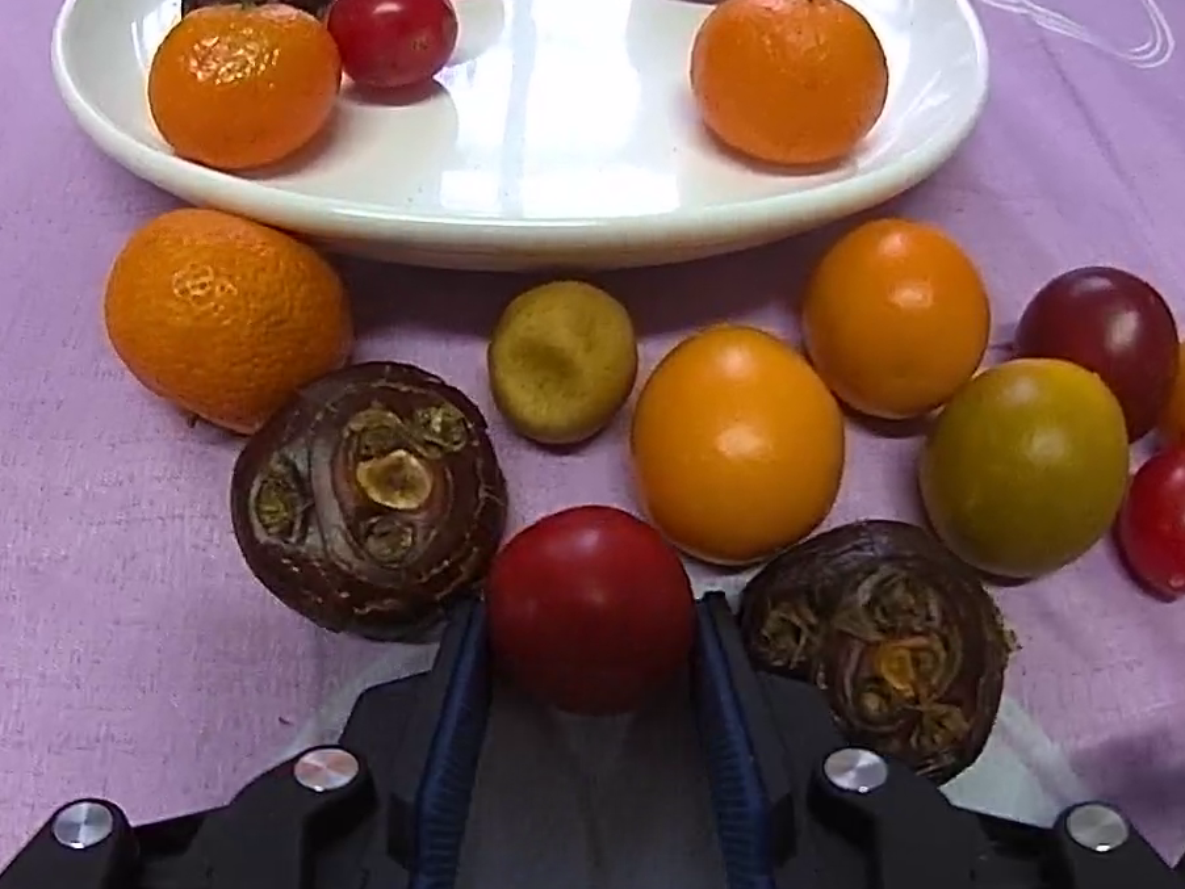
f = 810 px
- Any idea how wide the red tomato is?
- 28 mm
